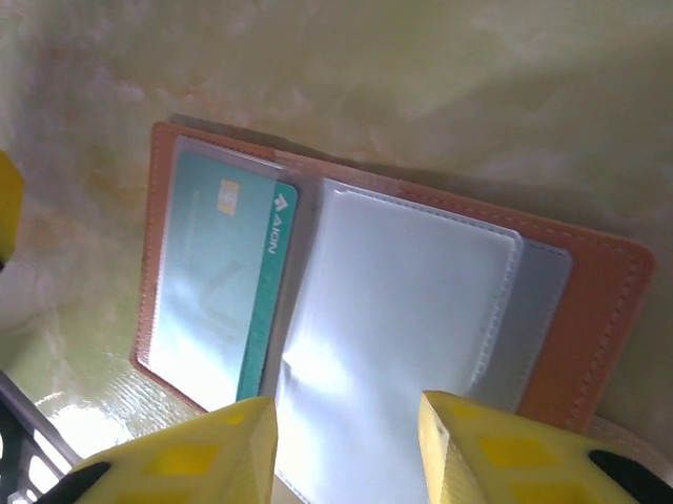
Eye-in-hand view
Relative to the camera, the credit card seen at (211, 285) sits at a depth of 15 centimetres.
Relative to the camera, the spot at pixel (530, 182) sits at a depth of 10 centimetres.
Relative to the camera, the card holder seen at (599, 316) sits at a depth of 9 centimetres.
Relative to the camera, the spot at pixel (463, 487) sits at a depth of 6 centimetres.
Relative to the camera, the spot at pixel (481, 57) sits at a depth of 10 centimetres.
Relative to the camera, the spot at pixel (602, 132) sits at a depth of 9 centimetres.
